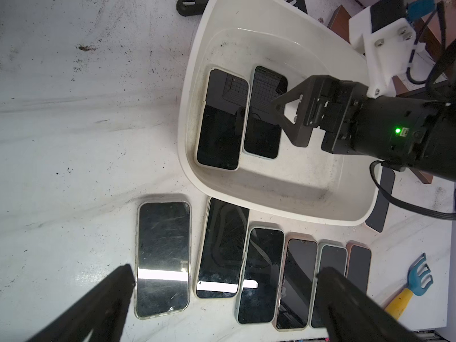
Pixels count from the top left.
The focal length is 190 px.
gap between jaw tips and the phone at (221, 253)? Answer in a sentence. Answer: From the fingertips, the distance to the phone at (221, 253) comes to 22 cm.
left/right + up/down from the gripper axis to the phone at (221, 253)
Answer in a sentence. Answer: To line the gripper up with the phone at (221, 253) in its own frame, it should move 1 cm left and 16 cm down.
